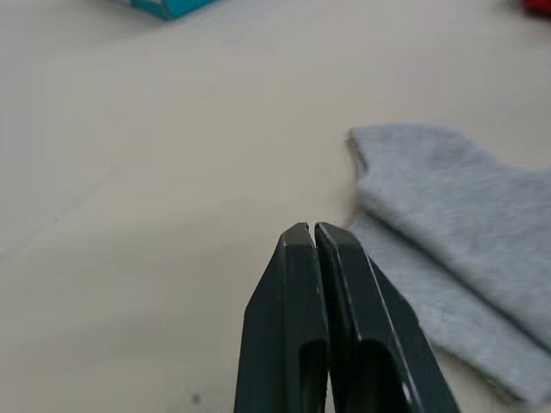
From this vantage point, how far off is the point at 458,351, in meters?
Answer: 0.113 m
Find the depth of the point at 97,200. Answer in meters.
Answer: 0.181 m
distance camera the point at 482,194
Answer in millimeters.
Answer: 160 mm
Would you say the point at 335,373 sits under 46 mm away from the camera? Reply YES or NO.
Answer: NO
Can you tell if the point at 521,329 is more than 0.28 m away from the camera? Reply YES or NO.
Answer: NO
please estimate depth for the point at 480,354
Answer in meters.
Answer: 0.112 m
